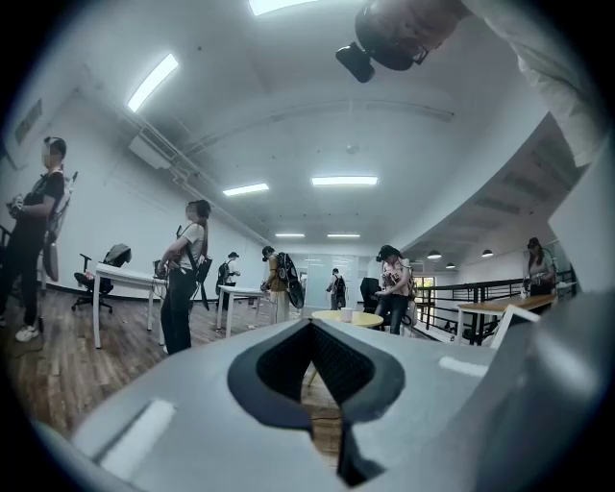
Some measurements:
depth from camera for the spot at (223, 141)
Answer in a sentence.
The camera is 7.2 ft from the spot at (223, 141).
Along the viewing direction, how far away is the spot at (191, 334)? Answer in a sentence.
I'd say 4.9 ft.
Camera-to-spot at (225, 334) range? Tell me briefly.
Maybe 6.0 ft.
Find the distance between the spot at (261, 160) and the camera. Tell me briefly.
10.0 ft.
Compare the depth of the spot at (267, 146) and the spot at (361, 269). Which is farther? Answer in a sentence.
That's the spot at (361, 269).
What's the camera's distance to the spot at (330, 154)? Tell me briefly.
Looks like 9.1 ft.
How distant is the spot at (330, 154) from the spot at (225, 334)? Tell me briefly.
Looks like 12.7 ft.
